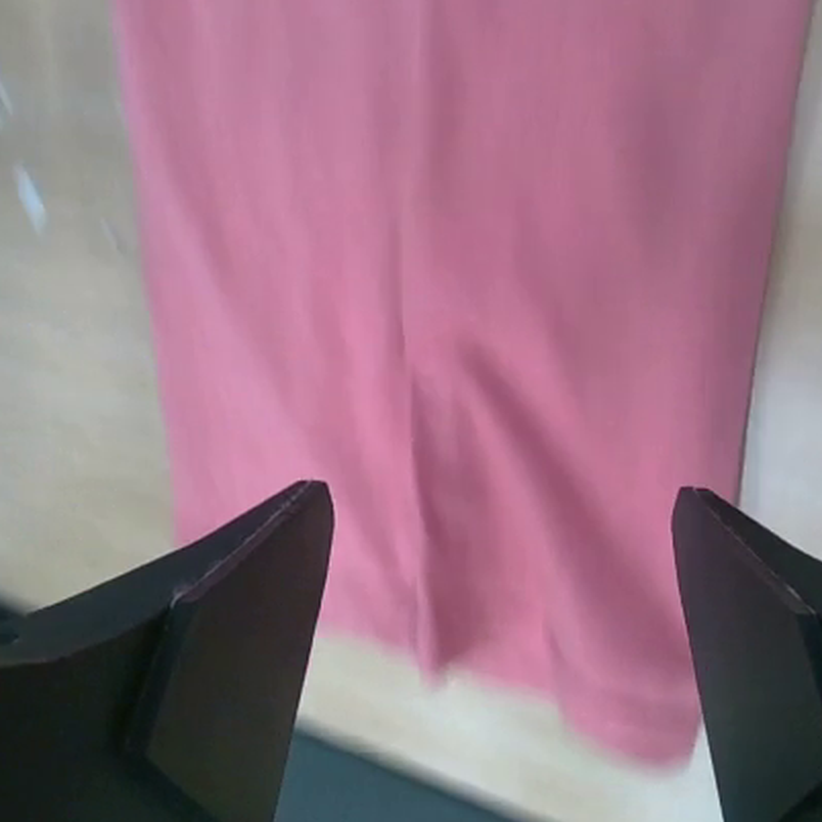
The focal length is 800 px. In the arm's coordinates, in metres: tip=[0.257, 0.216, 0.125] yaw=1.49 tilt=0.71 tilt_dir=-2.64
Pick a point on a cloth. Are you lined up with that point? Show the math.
Cloth: at (461, 162)
Where the gripper would land if it went straight down: (651, 375)
Offset right in the picture ≈ -0.061 m
Offset up in the picture ≈ 0.061 m
Picture right, in the arm's axes = (cos(yaw), sin(yaw)) = (cos(1.49), sin(1.49)) = (0.081, 0.997)
Picture up, in the arm's axes = (-sin(yaw), cos(yaw)) = (-0.997, 0.081)
Move = offset right * picture right + offset up * picture up = -0.061 * (0.081, 0.997) + 0.061 * (-0.997, 0.081) = (-0.066, -0.056) m
Goal = tip + move = (0.257, 0.216) + (-0.066, -0.056) = (0.191, 0.160) m
Distance to move = sqrt((-0.066)^2 + (-0.056)^2) = 0.087 m
Lined up (within 0.02 m)? 0.087 >= 0.02, so no
